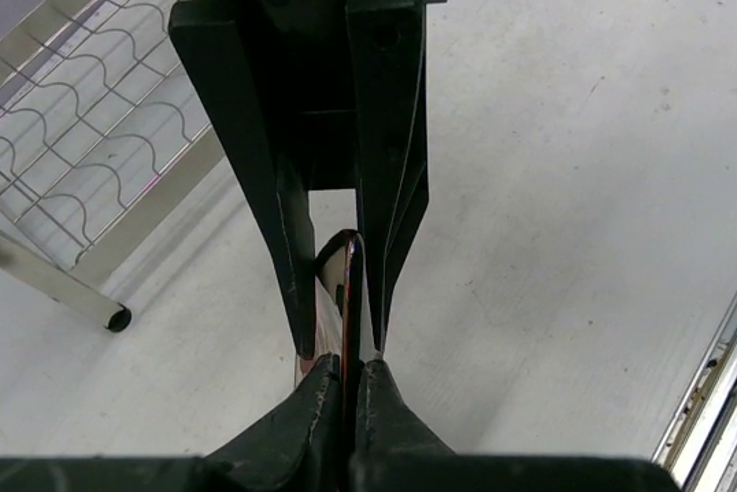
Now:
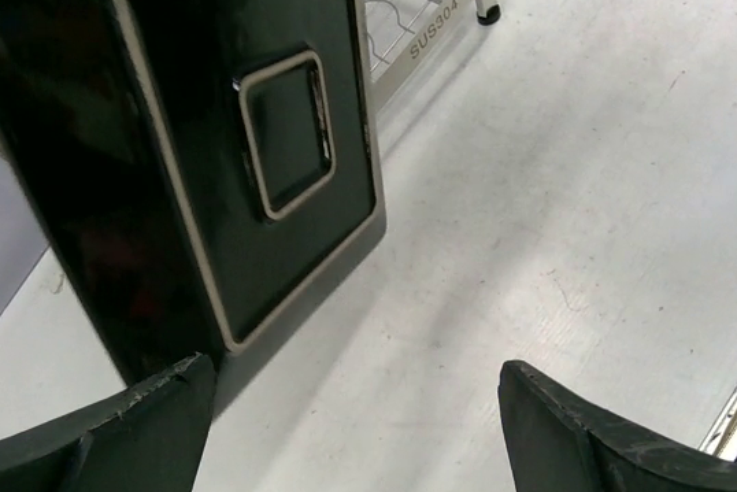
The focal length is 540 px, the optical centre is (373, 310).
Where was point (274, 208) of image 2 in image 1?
moved
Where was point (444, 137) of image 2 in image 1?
hidden
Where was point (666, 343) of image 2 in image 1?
[597, 361]
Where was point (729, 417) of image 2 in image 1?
[668, 446]
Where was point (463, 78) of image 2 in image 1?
hidden
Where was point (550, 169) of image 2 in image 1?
[467, 172]
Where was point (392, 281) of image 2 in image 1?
hidden
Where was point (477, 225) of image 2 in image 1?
hidden
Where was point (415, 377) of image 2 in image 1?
hidden
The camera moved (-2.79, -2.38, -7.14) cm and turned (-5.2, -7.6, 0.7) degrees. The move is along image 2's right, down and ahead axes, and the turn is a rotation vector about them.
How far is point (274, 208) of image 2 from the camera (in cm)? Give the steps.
Match in image 1: it moved, so can't triangulate
Estimated depth ≈ 23.0 cm
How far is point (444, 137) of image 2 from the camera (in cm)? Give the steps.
Match in image 1: hidden, so can't triangulate
Estimated depth ≈ 52.0 cm
